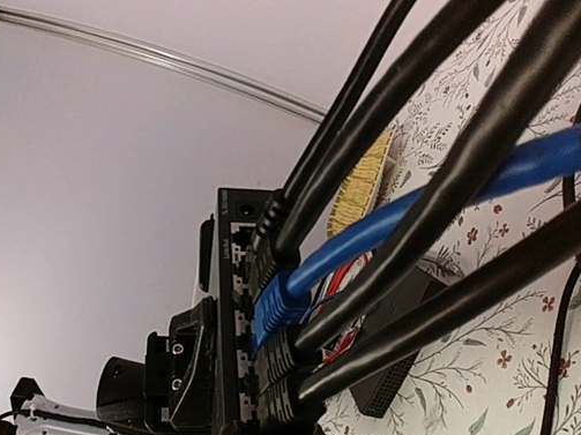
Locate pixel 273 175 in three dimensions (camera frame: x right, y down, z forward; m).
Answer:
(-0.034, -0.083, 0.786)

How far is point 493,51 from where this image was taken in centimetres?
40.7

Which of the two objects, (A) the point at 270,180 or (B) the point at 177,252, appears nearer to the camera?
(B) the point at 177,252

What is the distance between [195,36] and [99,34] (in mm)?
218

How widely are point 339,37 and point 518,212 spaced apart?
492 mm

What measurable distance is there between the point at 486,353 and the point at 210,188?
59.2cm

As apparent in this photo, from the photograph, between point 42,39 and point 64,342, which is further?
point 42,39

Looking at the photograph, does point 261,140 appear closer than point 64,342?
No

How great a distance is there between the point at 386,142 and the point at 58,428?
580mm

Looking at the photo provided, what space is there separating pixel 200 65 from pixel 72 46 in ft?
0.958

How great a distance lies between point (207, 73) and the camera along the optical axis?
0.782m

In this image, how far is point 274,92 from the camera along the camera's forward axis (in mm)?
823

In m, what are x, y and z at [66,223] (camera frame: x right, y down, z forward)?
(-0.423, 0.007, 0.663)

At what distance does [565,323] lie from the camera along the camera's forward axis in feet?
0.697

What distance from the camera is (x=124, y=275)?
68.2cm

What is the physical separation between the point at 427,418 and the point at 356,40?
60.3cm

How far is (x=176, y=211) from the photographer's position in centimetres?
72.5

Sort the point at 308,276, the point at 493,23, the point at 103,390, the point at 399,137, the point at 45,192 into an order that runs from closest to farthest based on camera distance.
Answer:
the point at 308,276 → the point at 103,390 → the point at 493,23 → the point at 399,137 → the point at 45,192

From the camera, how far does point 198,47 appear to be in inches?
31.95

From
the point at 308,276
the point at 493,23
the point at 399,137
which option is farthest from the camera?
the point at 399,137

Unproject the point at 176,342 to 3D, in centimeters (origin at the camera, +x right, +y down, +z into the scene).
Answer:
(-5.7, 6.2, 18.3)

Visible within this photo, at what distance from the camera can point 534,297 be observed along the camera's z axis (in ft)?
0.817

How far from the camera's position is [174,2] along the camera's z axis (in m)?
0.675
